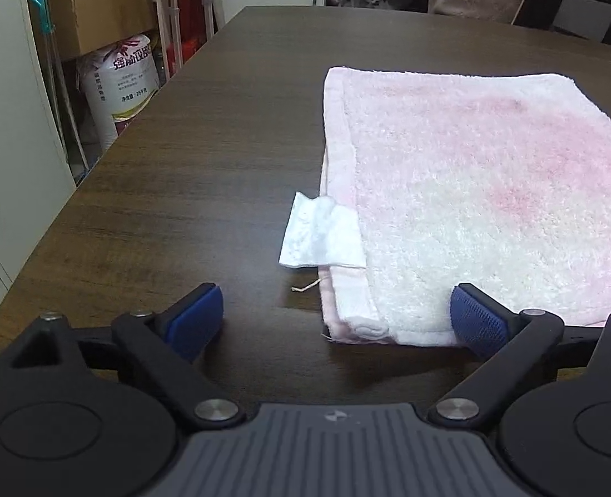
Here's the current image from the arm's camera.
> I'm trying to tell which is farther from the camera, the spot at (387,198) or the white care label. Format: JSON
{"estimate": "spot at (387,198)"}
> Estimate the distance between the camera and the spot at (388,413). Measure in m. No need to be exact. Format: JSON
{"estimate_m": 0.06}
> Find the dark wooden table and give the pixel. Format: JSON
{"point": [204, 158]}
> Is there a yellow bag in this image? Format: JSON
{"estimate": false}
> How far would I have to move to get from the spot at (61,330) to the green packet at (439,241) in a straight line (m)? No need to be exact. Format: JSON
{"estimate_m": null}
